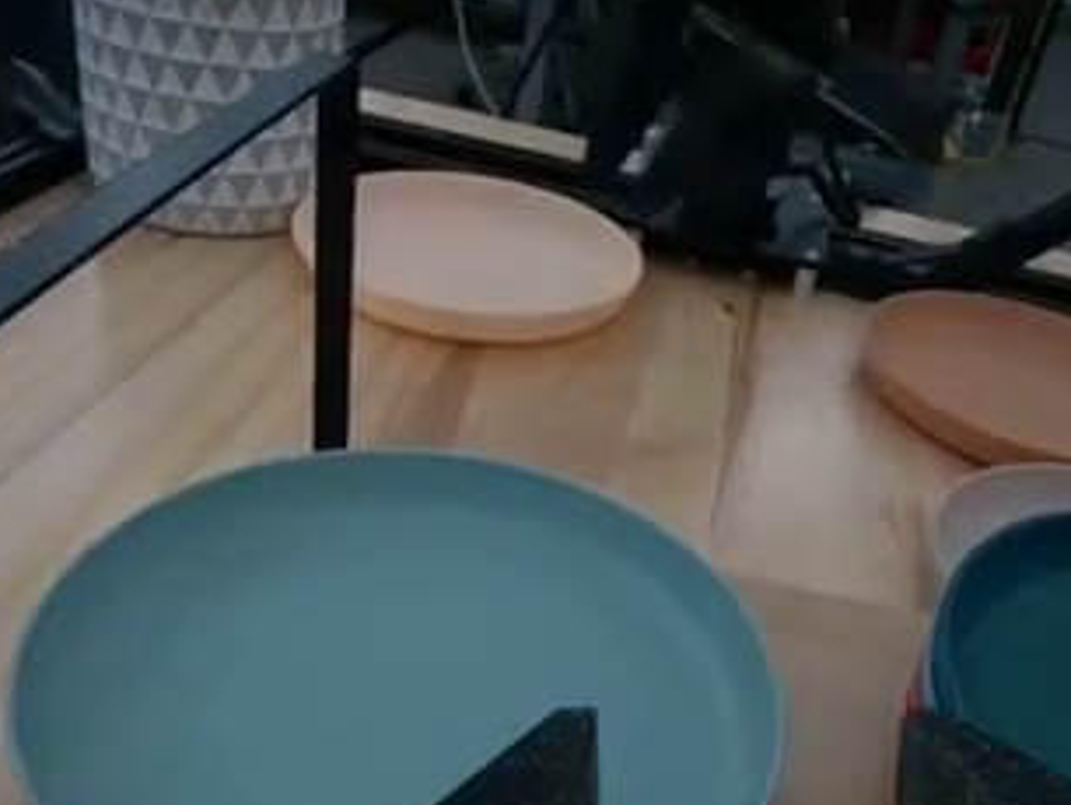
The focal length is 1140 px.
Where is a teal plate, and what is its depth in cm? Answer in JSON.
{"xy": [341, 617], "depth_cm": 31.0}
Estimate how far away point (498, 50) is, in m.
3.497
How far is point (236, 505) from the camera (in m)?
0.322
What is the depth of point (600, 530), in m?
0.346
